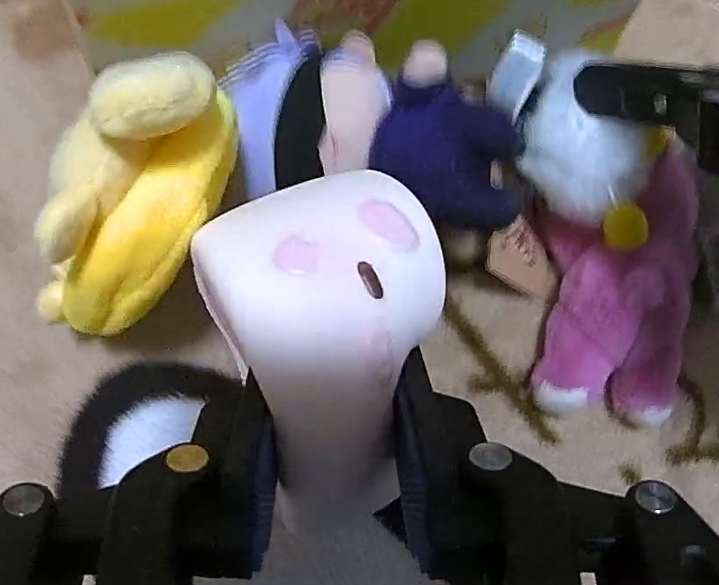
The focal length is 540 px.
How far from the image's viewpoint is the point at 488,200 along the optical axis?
155 mm

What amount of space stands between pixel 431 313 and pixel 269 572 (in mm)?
117

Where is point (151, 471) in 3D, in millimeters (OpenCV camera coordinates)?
(-31, 28, 76)

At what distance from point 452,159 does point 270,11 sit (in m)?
0.083

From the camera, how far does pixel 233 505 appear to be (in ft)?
0.246

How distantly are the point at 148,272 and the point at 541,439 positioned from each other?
0.150 meters

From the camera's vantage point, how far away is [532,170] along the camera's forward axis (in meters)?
0.181

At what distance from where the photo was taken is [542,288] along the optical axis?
20.8 cm

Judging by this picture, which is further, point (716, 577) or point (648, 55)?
point (648, 55)

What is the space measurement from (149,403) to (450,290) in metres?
0.118

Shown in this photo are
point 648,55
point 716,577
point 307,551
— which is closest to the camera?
point 716,577

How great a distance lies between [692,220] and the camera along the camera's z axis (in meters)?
0.196

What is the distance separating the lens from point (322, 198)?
114mm

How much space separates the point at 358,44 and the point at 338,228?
9.3 cm

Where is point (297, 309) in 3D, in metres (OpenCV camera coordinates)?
(-0.011, 0.003, 0.096)

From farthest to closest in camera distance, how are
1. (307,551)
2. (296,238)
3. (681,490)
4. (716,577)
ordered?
1. (681,490)
2. (307,551)
3. (296,238)
4. (716,577)

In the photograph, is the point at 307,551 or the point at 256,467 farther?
the point at 307,551

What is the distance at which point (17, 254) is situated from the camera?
18.6 centimetres

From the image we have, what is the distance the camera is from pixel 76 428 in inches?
6.72

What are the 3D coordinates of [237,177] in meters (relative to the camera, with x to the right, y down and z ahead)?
(-0.040, -0.037, 0.172)

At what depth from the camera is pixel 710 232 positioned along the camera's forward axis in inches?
7.68

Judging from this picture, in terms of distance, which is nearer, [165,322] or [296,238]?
[296,238]

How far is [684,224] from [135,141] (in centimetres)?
20.1
